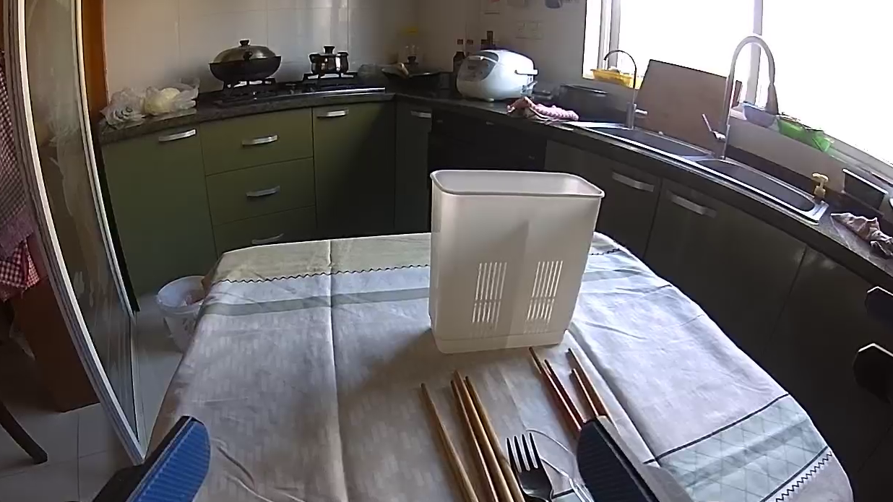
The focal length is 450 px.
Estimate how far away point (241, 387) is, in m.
0.365
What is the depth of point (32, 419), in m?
1.132
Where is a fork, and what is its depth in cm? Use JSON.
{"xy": [525, 459], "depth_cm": 29.9}
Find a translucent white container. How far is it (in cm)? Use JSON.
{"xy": [509, 234], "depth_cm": 34.4}
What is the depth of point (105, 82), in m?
1.565
